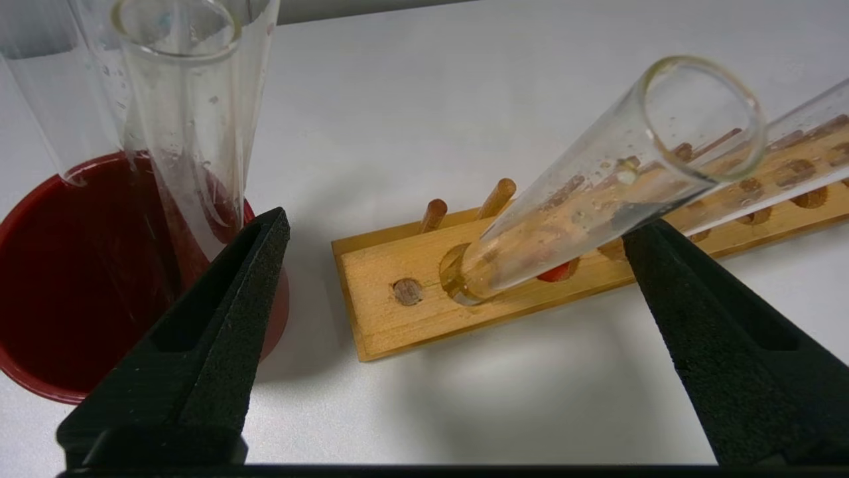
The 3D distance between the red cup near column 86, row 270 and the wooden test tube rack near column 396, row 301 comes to 11.8 cm.
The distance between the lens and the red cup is 15.7 cm.
